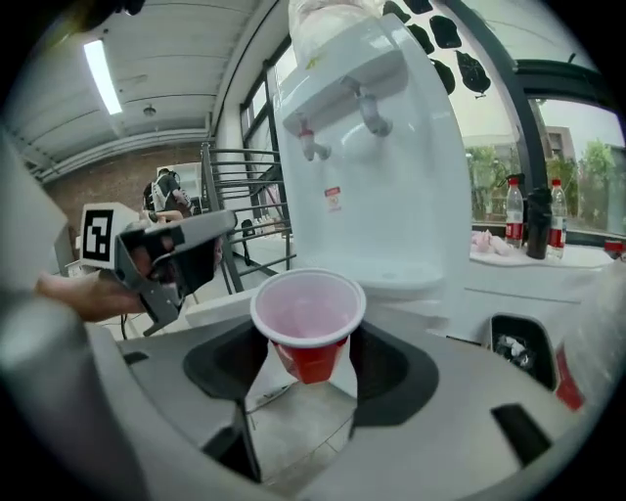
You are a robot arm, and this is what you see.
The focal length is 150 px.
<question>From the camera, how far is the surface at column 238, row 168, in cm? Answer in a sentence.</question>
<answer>The range from the camera to the surface at column 238, row 168 is 184.0 centimetres.</answer>
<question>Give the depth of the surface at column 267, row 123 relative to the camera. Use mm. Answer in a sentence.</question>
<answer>The surface at column 267, row 123 has a depth from the camera of 1379 millimetres.</answer>
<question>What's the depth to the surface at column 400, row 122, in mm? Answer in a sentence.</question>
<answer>From where the picture was taken, the surface at column 400, row 122 is about 146 millimetres away.</answer>
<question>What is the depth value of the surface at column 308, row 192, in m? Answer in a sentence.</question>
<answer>The distance from the camera to the surface at column 308, row 192 is 0.293 metres.</answer>
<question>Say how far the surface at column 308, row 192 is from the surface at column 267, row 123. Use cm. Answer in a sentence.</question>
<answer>From the surface at column 308, row 192 to the surface at column 267, row 123 it is 177.8 centimetres.</answer>
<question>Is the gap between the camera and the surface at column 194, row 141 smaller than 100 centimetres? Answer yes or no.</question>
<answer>No.</answer>
